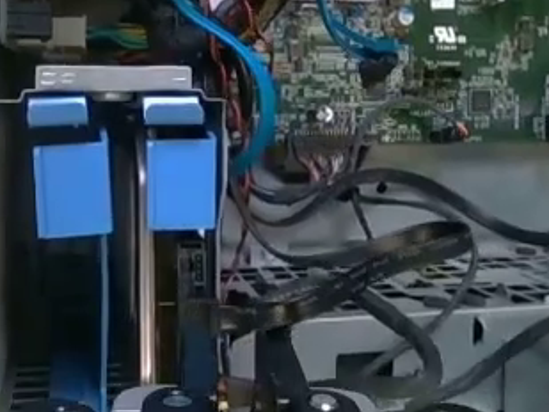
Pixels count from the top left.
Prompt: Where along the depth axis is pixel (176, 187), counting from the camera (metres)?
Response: 0.201m

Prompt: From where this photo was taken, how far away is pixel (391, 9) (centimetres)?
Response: 35.7cm

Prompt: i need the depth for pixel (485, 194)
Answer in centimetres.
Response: 40.3cm

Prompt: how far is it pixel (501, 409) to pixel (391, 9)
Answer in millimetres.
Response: 190mm

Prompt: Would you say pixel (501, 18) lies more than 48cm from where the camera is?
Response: no

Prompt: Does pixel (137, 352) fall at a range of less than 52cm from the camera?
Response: yes

